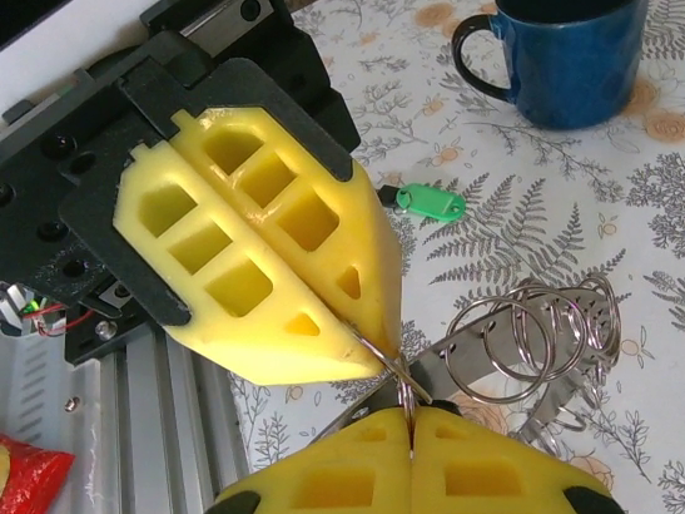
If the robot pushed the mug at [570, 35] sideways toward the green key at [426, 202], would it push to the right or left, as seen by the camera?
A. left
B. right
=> A.
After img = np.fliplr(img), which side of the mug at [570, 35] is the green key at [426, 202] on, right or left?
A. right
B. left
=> A.
